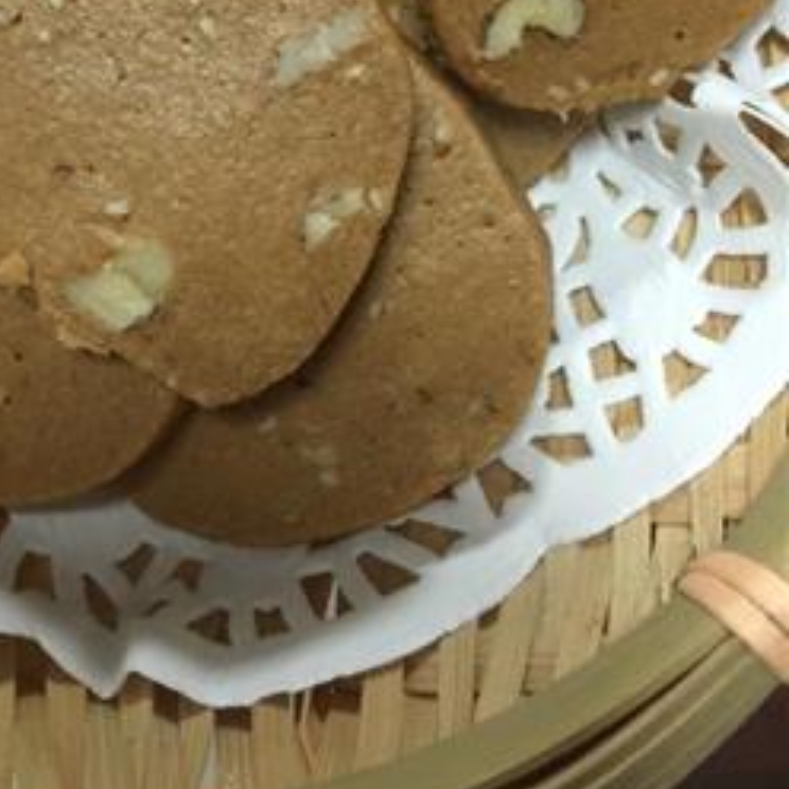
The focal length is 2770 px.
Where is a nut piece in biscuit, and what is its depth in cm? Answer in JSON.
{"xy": [122, 287], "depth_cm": 27.6}
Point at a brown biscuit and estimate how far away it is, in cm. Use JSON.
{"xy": [122, 100], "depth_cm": 27.6}
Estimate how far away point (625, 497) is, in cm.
29.0
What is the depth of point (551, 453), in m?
0.298
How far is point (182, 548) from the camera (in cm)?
29.7
